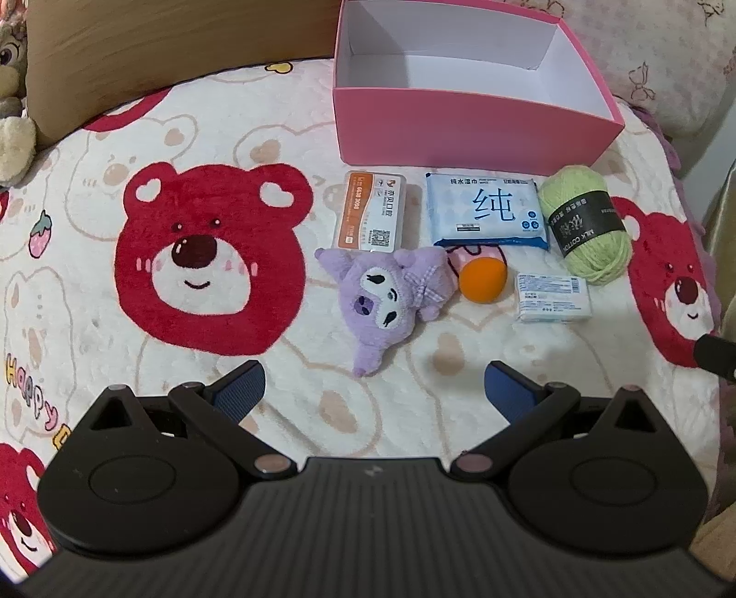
pixel (639, 178) farther than pixel (550, 335) by (mm): 55
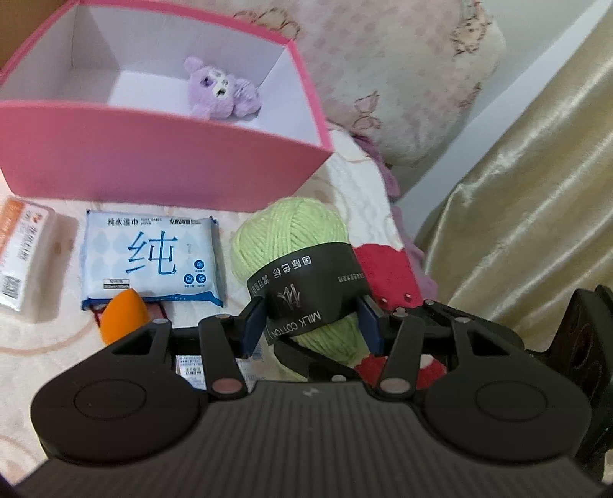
pixel (371, 188) farther than pixel (225, 54) by (mm): 123
